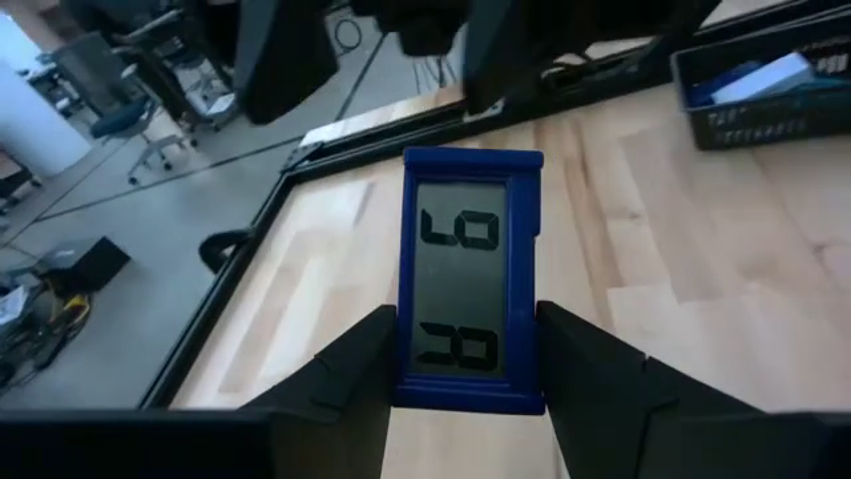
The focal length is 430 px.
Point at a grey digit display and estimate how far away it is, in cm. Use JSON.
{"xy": [459, 252], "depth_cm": 9.9}
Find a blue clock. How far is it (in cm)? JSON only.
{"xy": [471, 204], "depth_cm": 10.1}
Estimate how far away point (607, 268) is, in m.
0.334
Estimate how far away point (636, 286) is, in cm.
31.3
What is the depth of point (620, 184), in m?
0.394
